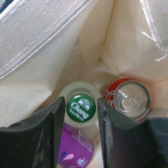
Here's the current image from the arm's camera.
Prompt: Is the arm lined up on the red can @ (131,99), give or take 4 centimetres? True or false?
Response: False

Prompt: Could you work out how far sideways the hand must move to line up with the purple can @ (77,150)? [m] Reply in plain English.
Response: Centering the tool tip on the purple can @ (77,150) calls for a sideways translation of 0.012 metres left.

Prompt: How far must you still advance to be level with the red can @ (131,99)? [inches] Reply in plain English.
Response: The approach depth from the fingertips to the red can @ (131,99) is about 0.8 inches.

